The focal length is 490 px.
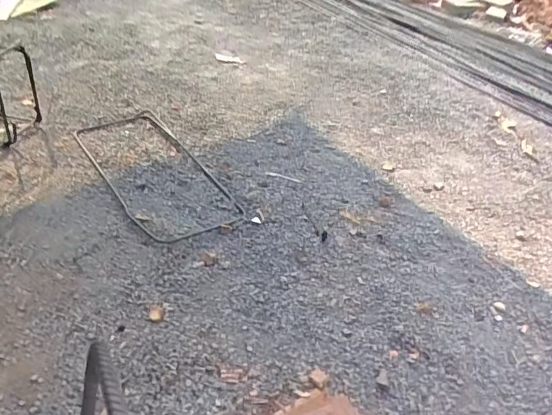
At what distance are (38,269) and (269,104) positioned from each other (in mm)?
1014

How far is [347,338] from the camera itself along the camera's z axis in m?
1.028

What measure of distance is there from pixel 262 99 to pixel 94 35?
784 mm

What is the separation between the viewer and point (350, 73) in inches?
86.70

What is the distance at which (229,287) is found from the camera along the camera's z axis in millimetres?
1111

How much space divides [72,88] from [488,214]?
4.728ft

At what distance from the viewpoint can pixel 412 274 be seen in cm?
121.3

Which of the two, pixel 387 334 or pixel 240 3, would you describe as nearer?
pixel 387 334

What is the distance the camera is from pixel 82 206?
4.174 feet

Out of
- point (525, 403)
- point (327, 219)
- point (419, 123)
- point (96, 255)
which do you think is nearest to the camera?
point (525, 403)

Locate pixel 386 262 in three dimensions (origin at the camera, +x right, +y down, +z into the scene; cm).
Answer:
(27.7, 13.8, 123.9)

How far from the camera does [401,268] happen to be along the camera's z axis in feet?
4.035

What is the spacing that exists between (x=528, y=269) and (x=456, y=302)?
10.34 inches

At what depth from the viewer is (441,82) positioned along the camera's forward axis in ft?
7.890

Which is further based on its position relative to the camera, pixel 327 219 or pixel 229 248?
pixel 327 219

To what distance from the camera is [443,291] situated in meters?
1.170

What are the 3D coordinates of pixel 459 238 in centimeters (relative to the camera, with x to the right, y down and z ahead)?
(50.5, 8.6, 135.5)

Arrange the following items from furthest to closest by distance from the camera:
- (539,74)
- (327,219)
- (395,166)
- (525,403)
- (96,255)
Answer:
(539,74) > (395,166) > (327,219) > (96,255) > (525,403)

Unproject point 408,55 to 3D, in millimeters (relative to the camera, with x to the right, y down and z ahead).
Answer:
(714, -816, 2647)

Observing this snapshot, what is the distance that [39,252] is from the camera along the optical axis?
1.140 meters

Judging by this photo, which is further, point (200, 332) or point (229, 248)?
point (229, 248)

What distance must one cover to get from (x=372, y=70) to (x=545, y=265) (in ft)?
4.397

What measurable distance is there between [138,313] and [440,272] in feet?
2.393
